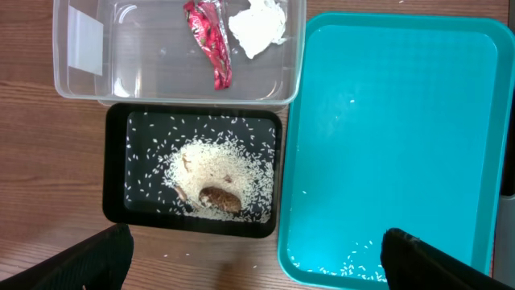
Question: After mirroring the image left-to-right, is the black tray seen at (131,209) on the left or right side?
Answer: Right.

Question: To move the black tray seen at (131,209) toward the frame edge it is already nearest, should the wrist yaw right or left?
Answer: Right.

